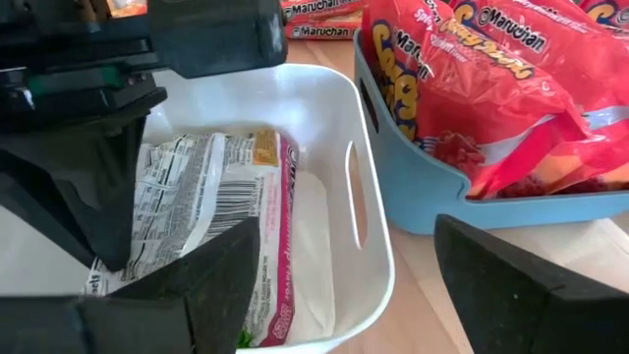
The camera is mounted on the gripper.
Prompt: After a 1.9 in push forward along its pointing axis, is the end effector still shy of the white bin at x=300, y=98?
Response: yes

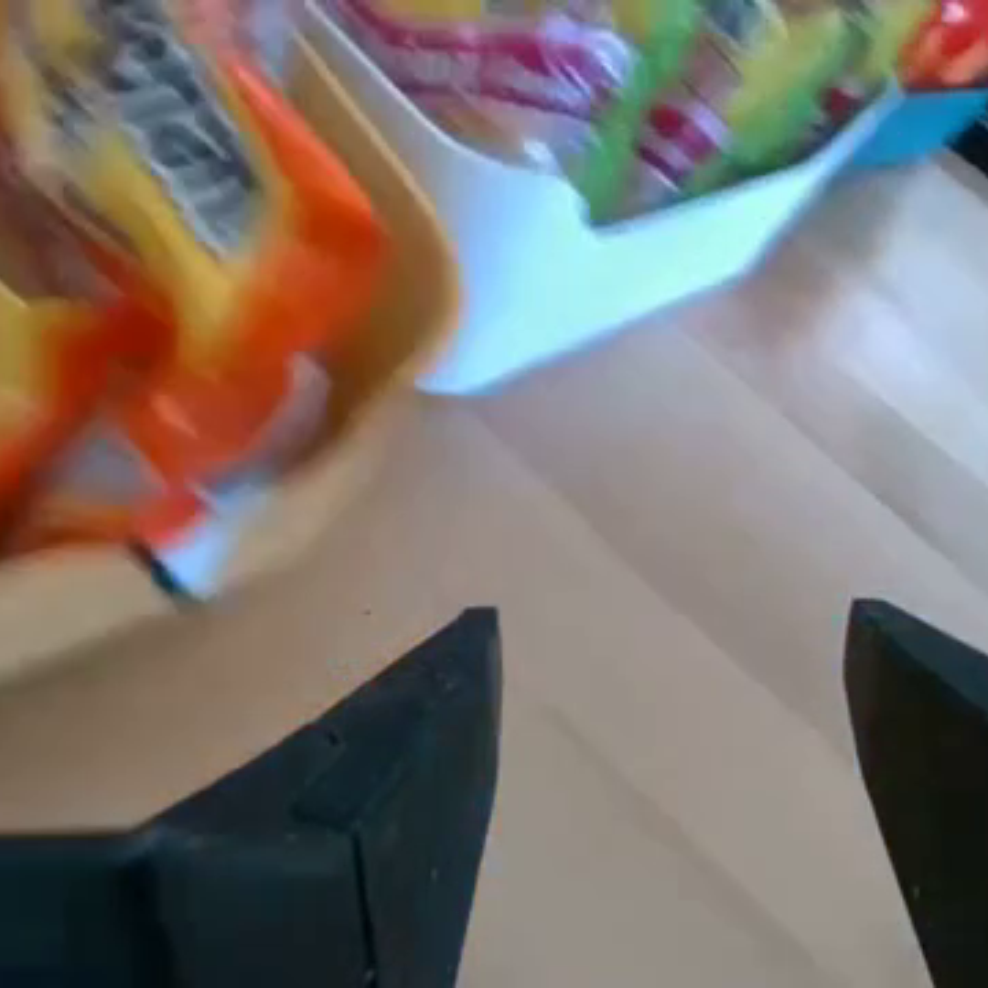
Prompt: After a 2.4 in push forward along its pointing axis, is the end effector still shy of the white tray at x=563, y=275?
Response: yes

